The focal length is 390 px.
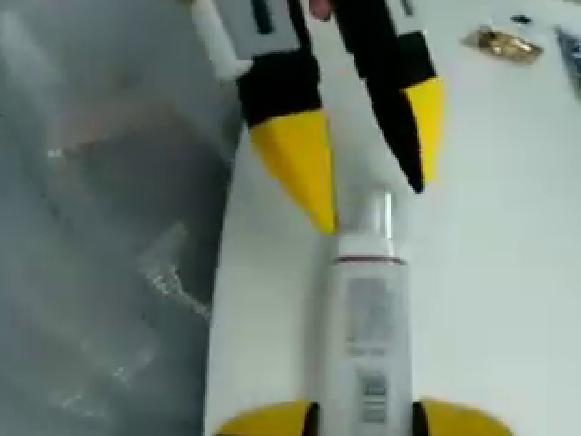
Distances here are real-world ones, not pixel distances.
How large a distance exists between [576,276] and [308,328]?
12.8 cm

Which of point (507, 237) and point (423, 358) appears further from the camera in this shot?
point (507, 237)

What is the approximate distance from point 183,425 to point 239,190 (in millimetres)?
118

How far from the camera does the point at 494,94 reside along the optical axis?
23.7 centimetres

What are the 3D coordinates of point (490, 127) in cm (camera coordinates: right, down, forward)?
(12.2, -5.8, 21.5)

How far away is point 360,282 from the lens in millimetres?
131

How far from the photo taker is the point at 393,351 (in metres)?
0.113

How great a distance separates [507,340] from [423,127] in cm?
9.5

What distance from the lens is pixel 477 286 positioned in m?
0.153

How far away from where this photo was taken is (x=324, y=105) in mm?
242

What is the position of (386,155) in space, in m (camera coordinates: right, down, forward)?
(0.052, -0.035, 0.207)

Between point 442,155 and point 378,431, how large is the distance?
0.157 meters

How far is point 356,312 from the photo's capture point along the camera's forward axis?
0.124m

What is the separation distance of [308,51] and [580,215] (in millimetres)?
163

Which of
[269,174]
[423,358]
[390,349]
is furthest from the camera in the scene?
[269,174]

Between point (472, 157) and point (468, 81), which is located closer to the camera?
point (472, 157)

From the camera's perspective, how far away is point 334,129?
0.741 feet

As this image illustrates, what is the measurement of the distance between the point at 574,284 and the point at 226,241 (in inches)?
6.58

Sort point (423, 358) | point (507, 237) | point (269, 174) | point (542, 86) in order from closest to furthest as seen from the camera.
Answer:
1. point (423, 358)
2. point (507, 237)
3. point (269, 174)
4. point (542, 86)

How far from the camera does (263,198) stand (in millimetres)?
198

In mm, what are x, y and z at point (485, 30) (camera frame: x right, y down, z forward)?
(173, -177, 299)

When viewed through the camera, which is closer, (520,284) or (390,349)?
(390,349)

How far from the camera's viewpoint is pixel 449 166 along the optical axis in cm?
19.8
